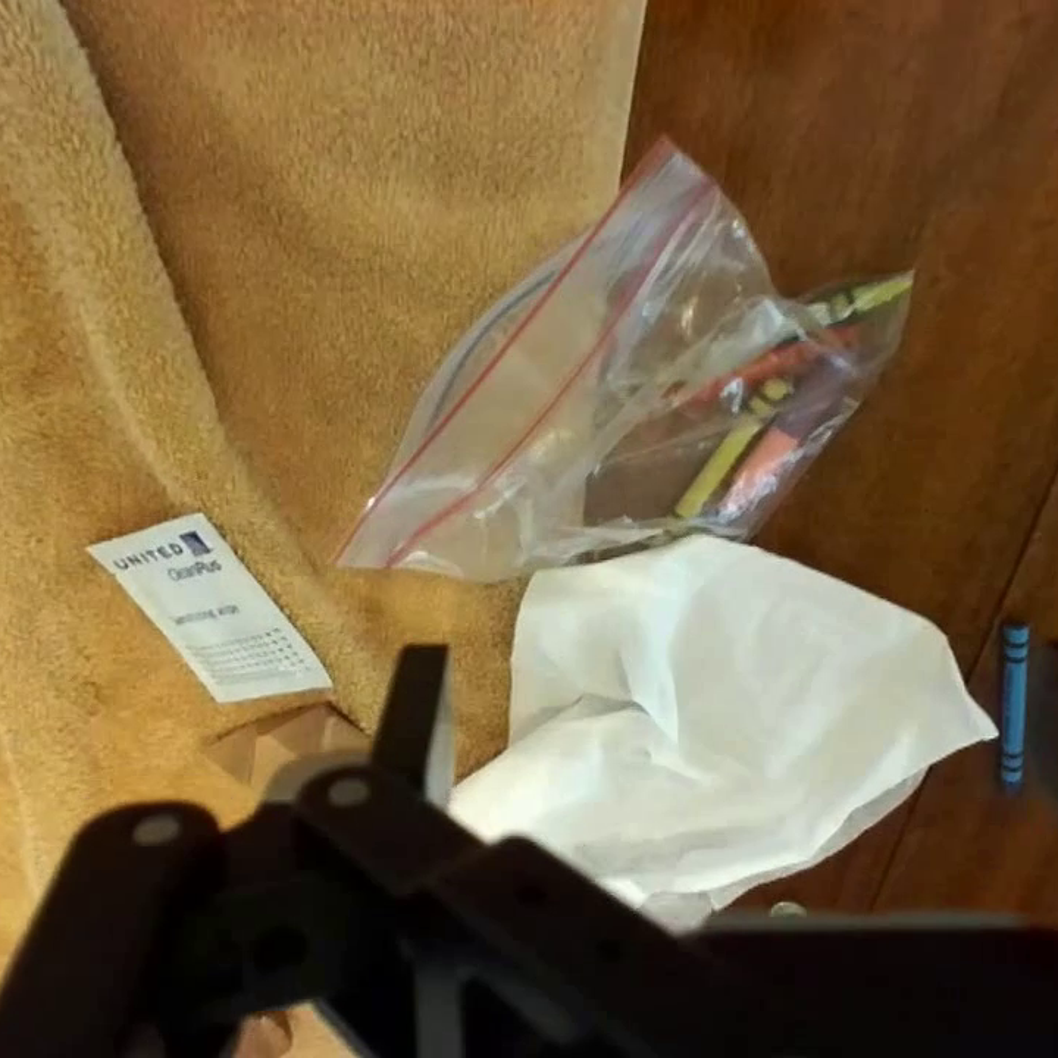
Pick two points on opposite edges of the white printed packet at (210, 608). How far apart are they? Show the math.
Physical size ≈ 7.9 cm
Edge pixels: (143, 529), (283, 694)
Apparent size = sqrt((283 - 143)^2 + (694 - 529)^2) = 216 px
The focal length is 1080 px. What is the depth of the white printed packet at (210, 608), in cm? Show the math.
Depth = focal length * physical size / apparent size = 1080 * 7.9 / 216 = 39.5 cm
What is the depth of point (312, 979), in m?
0.116
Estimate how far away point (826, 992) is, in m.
0.088
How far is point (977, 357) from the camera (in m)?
0.355
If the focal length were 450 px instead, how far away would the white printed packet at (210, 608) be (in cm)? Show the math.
Depth = focal length * physical size / apparent size = 450 * 7.9 / 216 = 16.5 cm
